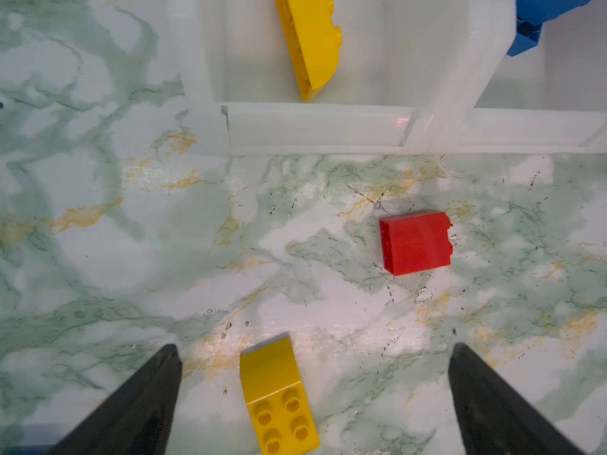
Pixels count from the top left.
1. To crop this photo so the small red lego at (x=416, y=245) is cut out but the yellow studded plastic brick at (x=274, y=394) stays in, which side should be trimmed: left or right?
right
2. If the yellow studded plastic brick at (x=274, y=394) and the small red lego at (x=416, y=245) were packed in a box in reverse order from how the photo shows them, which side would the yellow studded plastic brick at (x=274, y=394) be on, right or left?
right
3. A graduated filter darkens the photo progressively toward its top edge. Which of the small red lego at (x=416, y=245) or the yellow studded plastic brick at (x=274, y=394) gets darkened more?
the small red lego
